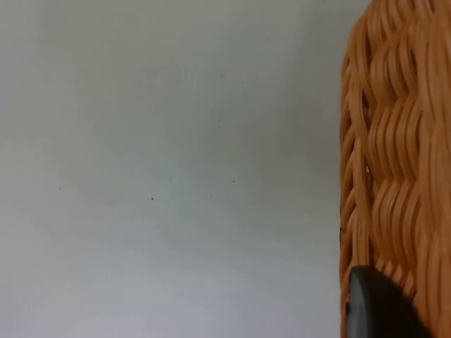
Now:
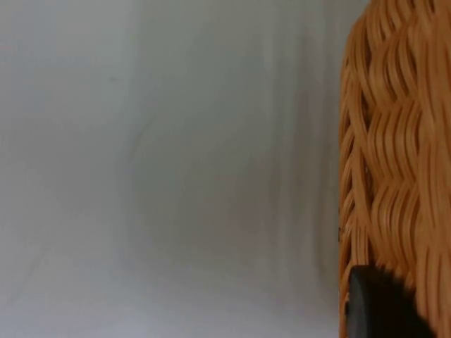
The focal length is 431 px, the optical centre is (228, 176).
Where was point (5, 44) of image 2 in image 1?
out of view
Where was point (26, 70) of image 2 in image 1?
out of view
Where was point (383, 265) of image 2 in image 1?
on the gripper
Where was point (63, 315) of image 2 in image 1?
[278, 68]
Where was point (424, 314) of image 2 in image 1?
on the gripper
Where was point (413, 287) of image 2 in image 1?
on the gripper
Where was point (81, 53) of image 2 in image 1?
out of view
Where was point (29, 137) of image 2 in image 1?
out of view
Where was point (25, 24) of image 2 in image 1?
out of view
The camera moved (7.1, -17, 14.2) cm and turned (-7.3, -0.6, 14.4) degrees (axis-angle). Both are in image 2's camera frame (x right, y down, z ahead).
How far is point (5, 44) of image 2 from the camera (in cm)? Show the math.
Match in image 1: out of view, so can't triangulate
Estimated depth ≈ 14.8 cm
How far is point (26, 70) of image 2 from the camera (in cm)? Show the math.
Match in image 1: out of view, so can't triangulate
Estimated depth ≈ 15.0 cm
